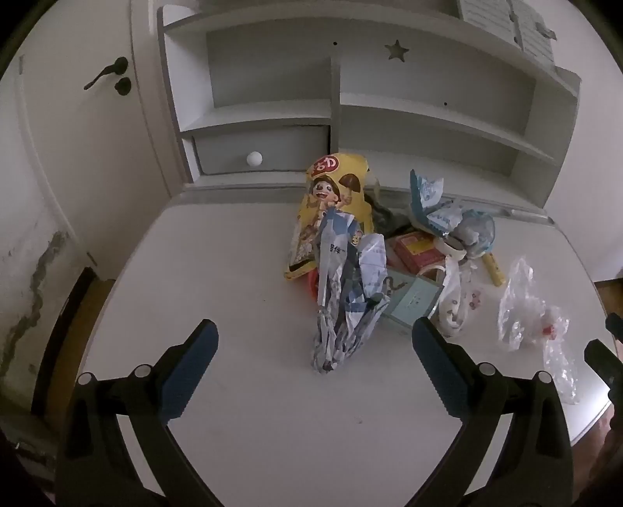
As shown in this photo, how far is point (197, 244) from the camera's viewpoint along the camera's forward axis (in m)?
0.284

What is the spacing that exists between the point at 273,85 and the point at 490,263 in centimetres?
47.2

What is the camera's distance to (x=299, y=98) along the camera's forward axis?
15.58 inches

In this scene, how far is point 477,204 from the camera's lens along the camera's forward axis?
1.120 feet

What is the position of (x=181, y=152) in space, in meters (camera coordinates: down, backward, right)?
(-0.183, -0.357, -0.234)

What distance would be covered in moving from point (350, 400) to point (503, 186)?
547 mm

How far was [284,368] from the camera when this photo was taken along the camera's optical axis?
0.180 m

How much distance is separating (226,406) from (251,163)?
356 millimetres

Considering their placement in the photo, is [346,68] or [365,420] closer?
[365,420]

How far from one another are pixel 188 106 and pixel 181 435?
0.477m

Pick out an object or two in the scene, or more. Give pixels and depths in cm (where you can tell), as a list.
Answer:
- white desk (233, 273): 25.1 cm
- yellow snack bag (331, 203)
- red box (416, 249)
- dark handle (120, 66)
- pale blue box (412, 304)
- crumpled blue-and-white wrapper (345, 307): 13.9 cm

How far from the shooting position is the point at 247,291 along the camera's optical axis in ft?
0.767

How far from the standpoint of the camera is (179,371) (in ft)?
0.216

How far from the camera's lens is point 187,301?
0.736 feet

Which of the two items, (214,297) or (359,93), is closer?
(214,297)

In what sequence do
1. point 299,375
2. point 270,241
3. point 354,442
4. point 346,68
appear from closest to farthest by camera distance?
point 354,442 < point 299,375 < point 270,241 < point 346,68

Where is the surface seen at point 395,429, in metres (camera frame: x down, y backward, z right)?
(0.133, -0.139, 0.063)

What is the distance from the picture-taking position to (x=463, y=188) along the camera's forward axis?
375 millimetres
